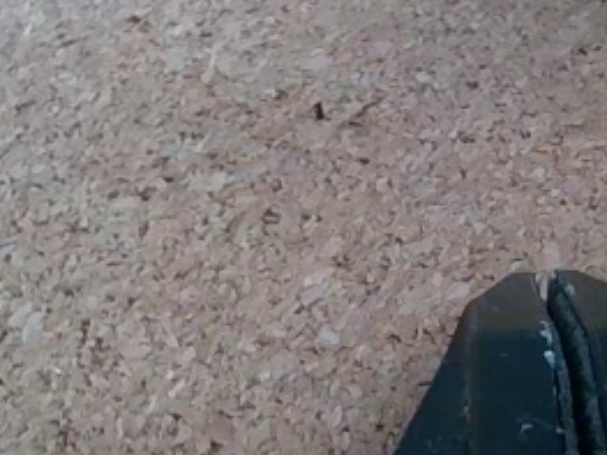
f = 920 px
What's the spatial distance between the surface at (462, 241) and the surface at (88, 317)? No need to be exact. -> ~47 millimetres
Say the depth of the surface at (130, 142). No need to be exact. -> ~134 millimetres
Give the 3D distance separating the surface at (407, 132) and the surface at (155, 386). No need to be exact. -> ~47 millimetres
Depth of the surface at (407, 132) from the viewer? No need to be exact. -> ~125 millimetres
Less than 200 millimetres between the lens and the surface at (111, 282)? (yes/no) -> yes
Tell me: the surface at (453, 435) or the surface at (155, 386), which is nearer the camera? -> the surface at (453, 435)
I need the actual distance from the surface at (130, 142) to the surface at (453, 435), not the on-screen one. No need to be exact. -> ~76 millimetres
